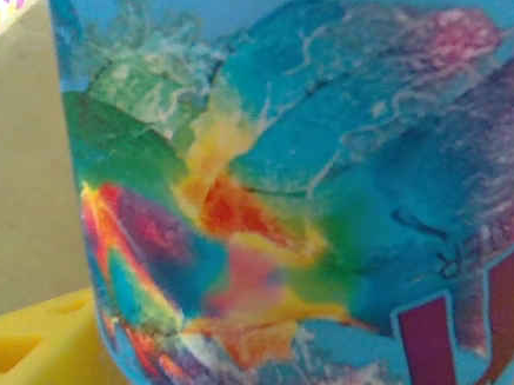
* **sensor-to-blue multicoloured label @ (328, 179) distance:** 0.053 m
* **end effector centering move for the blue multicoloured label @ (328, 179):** Right 0.003 m; up 0.044 m
